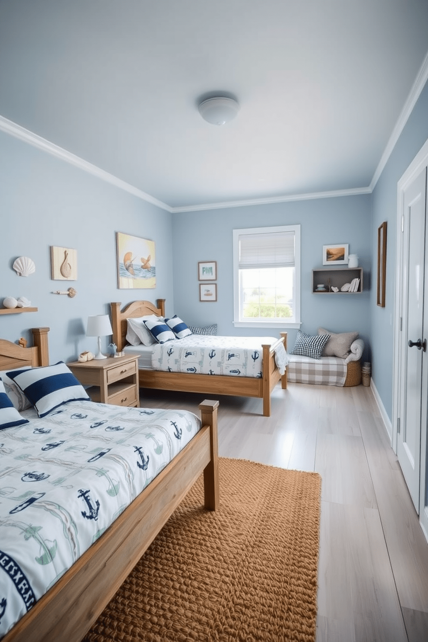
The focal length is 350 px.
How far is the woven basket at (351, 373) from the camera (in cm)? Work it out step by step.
Edge pixels: (352, 361), (352, 386)
Real size ≈ 33.7 cm
Size in pixels = 386 − 361 = 25 px
Distance from the camera = focal length × real size / size in pixels = 350 × 33.7 / 25 = 471.8 cm
